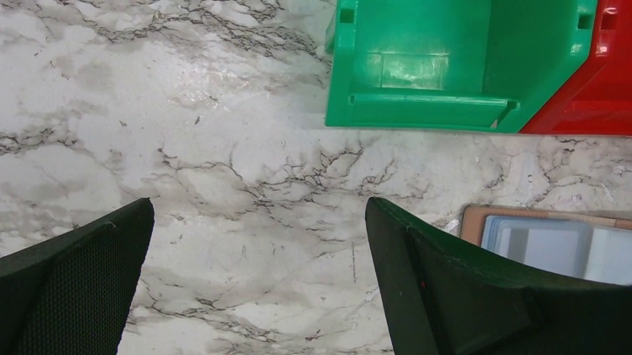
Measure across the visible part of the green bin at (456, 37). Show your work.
Real size ≈ 12.1 cm
Edges: (335, 34), (590, 44)
Apparent size = √((590 − 335)² + (44 − 34)²) = 255 px
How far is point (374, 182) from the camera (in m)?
0.27
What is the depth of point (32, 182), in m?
0.28
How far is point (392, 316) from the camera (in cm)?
11.9
